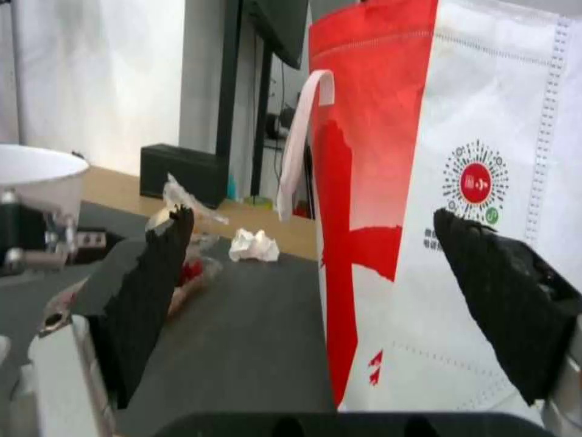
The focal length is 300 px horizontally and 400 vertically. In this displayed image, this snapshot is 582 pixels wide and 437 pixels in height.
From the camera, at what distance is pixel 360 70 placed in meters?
0.242

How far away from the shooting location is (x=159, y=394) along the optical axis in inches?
11.36

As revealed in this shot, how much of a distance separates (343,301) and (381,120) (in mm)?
119

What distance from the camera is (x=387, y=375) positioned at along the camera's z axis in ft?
0.775

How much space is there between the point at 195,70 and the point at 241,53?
299 mm

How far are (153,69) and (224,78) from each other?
20.9cm

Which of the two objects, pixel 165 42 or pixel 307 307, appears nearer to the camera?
pixel 307 307

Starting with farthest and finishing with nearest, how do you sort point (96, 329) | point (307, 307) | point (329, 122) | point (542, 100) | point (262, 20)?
1. point (262, 20)
2. point (307, 307)
3. point (329, 122)
4. point (542, 100)
5. point (96, 329)

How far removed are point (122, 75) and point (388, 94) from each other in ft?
3.030

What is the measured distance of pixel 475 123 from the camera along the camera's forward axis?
0.208m

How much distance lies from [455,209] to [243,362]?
25.2 cm

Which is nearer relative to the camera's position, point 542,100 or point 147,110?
point 542,100

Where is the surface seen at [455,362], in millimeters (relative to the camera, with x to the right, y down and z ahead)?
(125, 82, 224)

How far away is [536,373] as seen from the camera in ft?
0.256

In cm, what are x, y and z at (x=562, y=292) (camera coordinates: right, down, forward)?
(7.0, 1.4, 7.5)

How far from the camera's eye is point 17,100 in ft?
3.121

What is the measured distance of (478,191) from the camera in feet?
0.686

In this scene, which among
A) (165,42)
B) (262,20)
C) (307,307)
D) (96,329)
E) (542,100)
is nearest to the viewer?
(96,329)

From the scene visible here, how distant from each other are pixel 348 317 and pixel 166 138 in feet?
2.671

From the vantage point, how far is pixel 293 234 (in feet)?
2.400

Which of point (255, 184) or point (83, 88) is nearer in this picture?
point (83, 88)

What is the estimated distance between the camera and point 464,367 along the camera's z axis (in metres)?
0.224

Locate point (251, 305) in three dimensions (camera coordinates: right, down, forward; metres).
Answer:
(-0.058, 0.096, 0.440)
